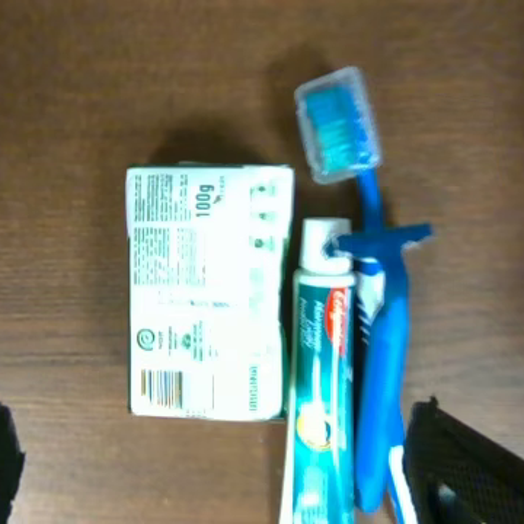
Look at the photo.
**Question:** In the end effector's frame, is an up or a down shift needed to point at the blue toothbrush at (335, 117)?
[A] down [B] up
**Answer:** B

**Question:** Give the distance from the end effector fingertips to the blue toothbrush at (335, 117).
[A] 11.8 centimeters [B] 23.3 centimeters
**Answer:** A

